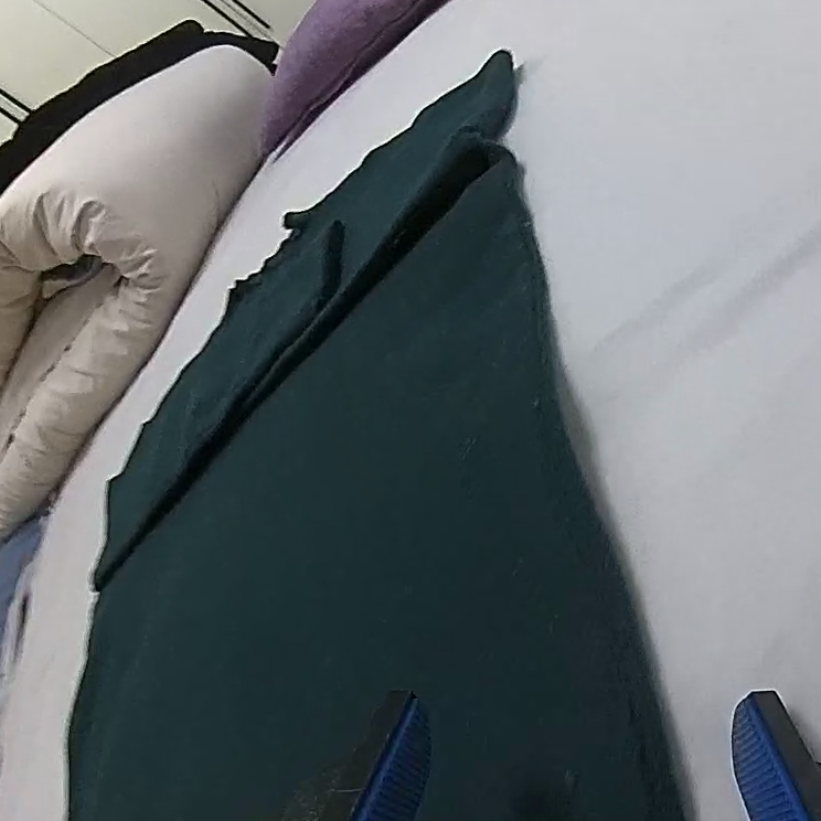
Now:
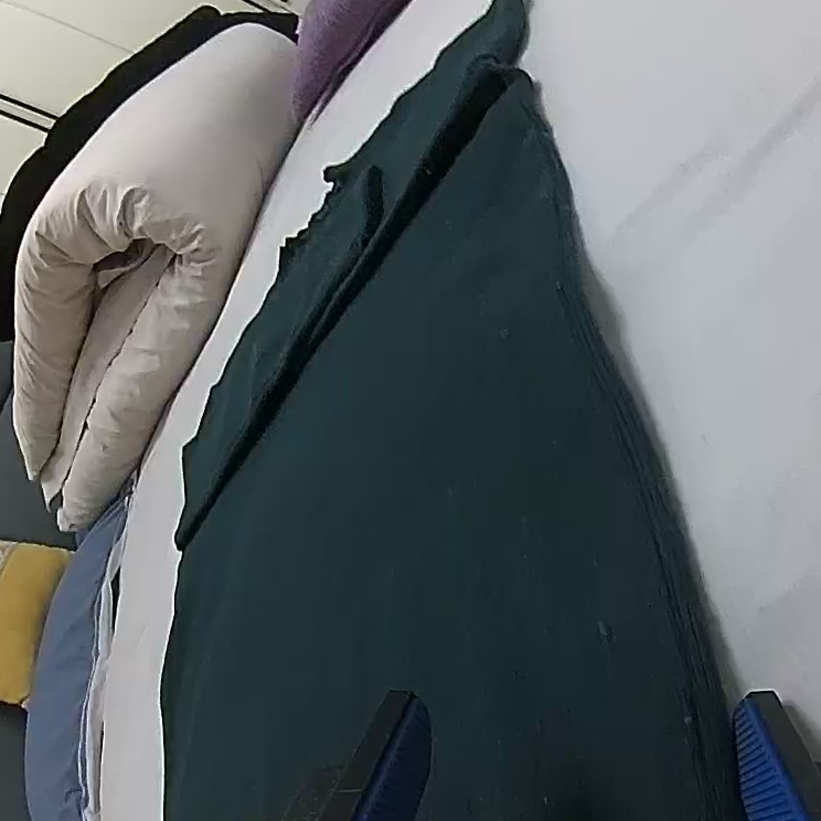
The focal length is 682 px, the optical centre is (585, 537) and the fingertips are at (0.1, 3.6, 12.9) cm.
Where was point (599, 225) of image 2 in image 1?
[579, 337]
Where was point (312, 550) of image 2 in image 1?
[244, 611]
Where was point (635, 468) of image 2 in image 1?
[606, 611]
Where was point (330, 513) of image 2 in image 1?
[265, 576]
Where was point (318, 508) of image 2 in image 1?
[252, 568]
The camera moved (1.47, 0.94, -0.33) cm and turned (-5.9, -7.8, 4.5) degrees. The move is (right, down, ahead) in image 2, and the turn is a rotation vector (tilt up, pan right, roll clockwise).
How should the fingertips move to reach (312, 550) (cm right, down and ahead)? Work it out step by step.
Match in image 1: (244, 611)
Lens distortion: too large to triangulate
Depth by eye ~ 28.0 cm
Right of the camera ~ -11.9 cm
Down from the camera ~ 0.6 cm
From the fingertips = (right, down, depth) - fingertips = (-11.9, 0.6, 28.0) - (0.1, 3.6, 12.9) = (-12.0, -3.0, 15.1) cm
Would closing now pinch that exact spot? no
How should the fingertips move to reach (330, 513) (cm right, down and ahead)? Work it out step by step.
Match in image 1: (265, 576)
Lens distortion: too large to triangulate
Depth by eye ~ 27.7 cm
Right of the camera ~ -10.9 cm
Down from the camera ~ -1.0 cm
From the fingertips = (right, down, depth) - fingertips = (-10.9, -1.0, 27.7) - (0.1, 3.6, 12.9) = (-11.0, -4.6, 14.8) cm
Would closing now pinch that exact spot? no
